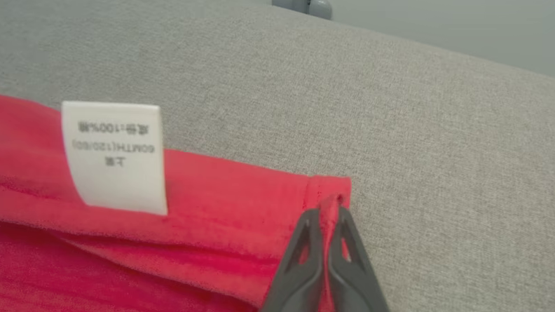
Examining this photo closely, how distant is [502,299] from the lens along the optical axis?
0.136 metres

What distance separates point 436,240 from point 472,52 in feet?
1.748

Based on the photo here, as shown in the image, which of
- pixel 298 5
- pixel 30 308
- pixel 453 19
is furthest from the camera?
pixel 298 5

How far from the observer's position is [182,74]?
0.236 m

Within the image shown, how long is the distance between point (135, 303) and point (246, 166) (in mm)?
70

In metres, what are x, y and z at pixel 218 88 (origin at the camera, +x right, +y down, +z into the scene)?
(-0.036, -0.041, 0.227)

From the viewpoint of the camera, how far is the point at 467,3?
0.528m

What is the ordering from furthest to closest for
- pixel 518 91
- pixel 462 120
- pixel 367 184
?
pixel 518 91, pixel 462 120, pixel 367 184

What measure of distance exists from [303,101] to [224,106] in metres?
0.048

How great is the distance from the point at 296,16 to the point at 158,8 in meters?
0.116

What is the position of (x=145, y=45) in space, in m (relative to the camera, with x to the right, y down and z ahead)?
(-0.091, -0.075, 0.259)

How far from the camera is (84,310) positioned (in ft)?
0.420

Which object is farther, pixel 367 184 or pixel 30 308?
pixel 367 184

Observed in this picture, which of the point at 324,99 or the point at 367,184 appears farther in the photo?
the point at 324,99

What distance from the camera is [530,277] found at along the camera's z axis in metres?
0.144

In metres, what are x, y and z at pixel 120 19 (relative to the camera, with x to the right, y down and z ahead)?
(-0.118, -0.102, 0.286)

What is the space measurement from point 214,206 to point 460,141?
156 mm

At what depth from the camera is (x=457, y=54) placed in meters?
0.303

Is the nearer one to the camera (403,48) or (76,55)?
(76,55)

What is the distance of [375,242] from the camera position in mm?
154

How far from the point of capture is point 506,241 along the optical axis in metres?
0.156

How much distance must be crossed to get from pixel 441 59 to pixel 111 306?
0.289 m

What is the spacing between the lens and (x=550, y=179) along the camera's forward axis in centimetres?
18.6
